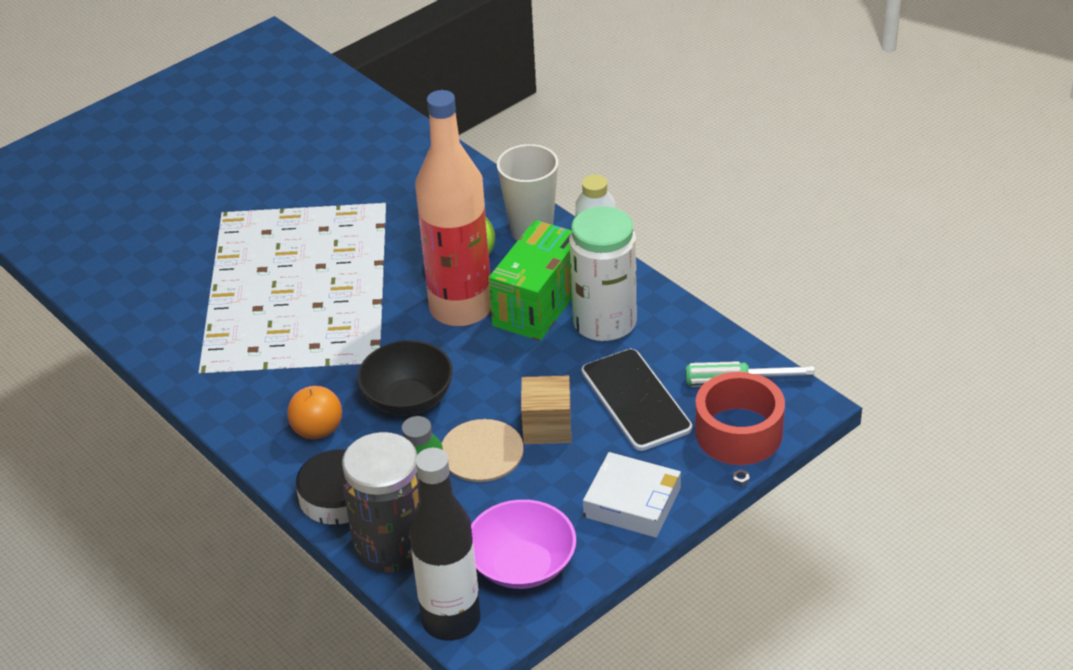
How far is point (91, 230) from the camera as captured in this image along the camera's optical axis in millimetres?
2344

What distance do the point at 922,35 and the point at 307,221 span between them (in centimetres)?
177.4

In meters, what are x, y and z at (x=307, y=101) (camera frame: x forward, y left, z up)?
(2.531, 0.314, 0.320)

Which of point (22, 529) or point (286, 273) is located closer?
point (286, 273)

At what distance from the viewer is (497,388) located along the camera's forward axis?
210.0 cm

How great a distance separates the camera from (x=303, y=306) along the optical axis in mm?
2217

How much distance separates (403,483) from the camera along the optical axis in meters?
1.83

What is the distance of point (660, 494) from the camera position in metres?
1.93

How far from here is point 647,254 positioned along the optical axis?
322.7 centimetres

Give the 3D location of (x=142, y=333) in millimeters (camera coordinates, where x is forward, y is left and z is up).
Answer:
(2195, 468, 2)

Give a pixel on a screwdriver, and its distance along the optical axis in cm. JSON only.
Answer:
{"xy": [714, 369], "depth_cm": 207.0}

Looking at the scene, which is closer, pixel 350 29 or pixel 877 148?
pixel 877 148

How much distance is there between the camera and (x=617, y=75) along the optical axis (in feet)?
11.90

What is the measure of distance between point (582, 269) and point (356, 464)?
1.284ft

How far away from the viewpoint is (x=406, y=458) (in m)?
1.84

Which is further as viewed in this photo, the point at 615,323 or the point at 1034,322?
the point at 1034,322

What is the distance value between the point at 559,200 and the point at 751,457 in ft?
4.67

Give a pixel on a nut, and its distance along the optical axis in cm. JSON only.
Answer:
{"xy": [740, 481], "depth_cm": 196.7}

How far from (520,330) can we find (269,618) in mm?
752
